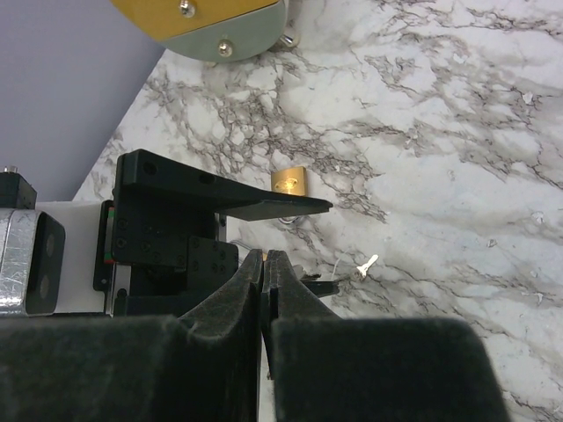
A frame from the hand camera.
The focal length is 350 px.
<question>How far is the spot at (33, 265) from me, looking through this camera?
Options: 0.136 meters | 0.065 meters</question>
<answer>0.136 meters</answer>
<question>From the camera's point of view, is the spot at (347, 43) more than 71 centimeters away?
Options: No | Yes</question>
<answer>No</answer>
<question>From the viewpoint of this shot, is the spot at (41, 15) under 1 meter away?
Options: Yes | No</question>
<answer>Yes</answer>
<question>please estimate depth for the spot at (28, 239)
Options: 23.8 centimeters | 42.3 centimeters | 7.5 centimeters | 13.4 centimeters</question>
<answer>13.4 centimeters</answer>
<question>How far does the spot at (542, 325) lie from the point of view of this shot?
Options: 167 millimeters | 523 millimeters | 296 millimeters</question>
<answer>296 millimeters</answer>
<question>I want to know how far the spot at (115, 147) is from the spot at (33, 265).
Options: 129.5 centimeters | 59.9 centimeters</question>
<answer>59.9 centimeters</answer>
